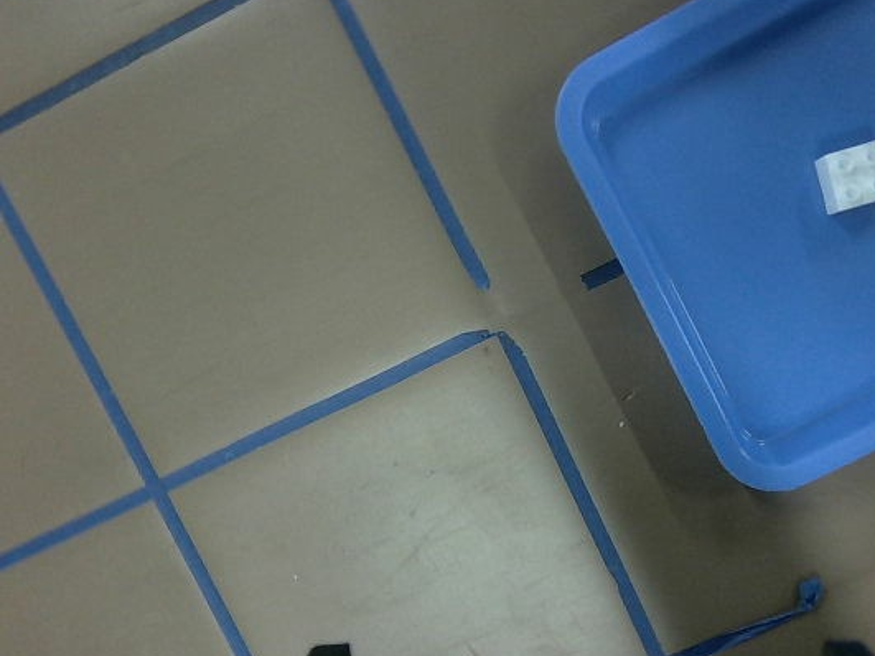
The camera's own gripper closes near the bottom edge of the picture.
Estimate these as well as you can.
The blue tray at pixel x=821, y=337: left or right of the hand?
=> For the blue tray, it's right.
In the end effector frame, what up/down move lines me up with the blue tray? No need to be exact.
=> That's 5 centimetres up, gripper frame.
